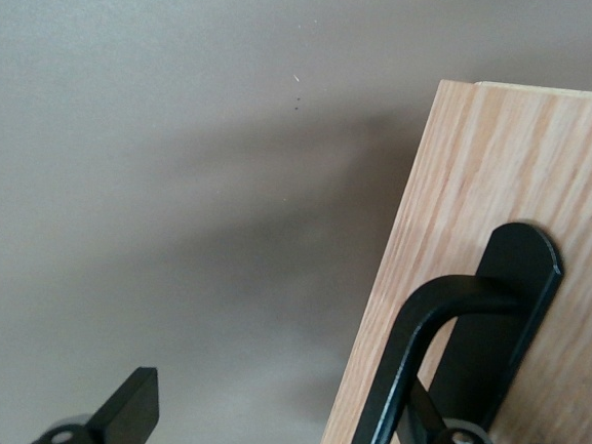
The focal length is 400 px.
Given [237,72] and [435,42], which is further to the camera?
[435,42]

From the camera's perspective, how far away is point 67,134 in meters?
0.301

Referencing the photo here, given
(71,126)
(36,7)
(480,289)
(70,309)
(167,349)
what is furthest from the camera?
(167,349)

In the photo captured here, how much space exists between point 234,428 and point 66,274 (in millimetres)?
260

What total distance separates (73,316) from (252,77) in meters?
0.264

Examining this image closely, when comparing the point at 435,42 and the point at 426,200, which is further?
the point at 435,42

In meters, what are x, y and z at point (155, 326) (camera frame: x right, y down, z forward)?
(-0.135, 0.101, 0.382)

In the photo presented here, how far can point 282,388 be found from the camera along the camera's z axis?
449 mm

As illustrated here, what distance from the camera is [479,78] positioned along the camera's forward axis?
1.155ft

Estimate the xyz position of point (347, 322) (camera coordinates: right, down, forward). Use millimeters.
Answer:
(56, 110, 431)

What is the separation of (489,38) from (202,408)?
0.463m

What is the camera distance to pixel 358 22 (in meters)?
0.313

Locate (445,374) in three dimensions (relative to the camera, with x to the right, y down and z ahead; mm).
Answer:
(58, 60, 153)

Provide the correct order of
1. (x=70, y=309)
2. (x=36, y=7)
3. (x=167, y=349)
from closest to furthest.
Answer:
(x=36, y=7), (x=70, y=309), (x=167, y=349)

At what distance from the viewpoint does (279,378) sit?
0.443 m

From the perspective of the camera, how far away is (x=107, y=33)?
281mm

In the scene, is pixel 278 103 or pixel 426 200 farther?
pixel 278 103

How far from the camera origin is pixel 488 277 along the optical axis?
13.4cm

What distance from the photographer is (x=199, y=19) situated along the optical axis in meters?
0.290

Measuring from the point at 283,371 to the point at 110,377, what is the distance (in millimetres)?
177

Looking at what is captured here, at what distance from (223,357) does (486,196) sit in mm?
339

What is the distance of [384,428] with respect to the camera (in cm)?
13.1

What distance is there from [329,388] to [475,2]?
16.38 inches
